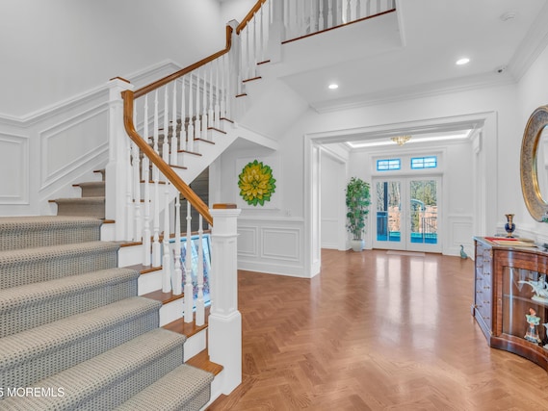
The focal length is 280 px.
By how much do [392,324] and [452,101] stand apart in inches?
126

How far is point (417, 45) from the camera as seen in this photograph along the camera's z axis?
3.05 meters

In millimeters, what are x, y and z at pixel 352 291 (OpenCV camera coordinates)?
(1163, 1261, 4146)

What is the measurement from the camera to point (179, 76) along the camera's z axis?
3054 millimetres

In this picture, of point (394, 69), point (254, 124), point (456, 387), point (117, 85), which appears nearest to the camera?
point (456, 387)

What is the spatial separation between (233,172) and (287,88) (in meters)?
2.07

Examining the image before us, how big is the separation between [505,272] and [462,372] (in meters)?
1.00

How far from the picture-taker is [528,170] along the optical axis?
3.10m

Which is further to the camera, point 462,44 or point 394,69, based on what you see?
point 394,69

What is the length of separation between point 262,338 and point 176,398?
124cm

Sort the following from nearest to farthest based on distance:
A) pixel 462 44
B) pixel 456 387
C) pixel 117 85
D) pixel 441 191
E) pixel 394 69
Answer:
pixel 456 387 → pixel 117 85 → pixel 462 44 → pixel 394 69 → pixel 441 191

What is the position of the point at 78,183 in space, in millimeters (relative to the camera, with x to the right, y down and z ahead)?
(-2270, -258, 3301)

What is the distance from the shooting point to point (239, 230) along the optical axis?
560 cm

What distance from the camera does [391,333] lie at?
2777 millimetres

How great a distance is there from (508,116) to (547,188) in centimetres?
144

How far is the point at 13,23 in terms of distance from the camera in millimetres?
2879

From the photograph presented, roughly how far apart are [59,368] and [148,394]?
18.2 inches

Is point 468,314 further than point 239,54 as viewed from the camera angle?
No

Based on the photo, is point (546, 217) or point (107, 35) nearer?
point (546, 217)

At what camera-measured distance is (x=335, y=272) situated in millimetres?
5303

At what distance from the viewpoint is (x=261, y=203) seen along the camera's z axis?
17.6ft

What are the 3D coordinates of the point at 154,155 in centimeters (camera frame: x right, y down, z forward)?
(-92, -39, 219)

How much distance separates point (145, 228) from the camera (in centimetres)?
221
